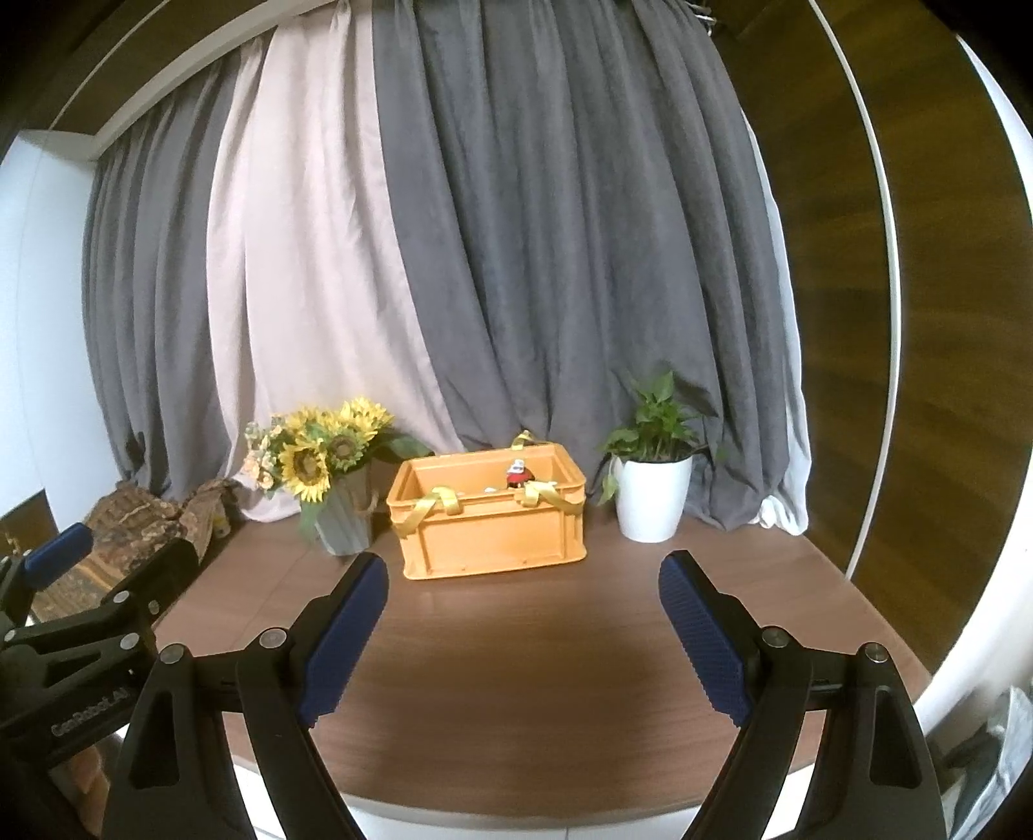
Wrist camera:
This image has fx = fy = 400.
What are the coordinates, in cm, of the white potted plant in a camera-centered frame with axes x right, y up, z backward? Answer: (20.2, -5.9, -59.5)
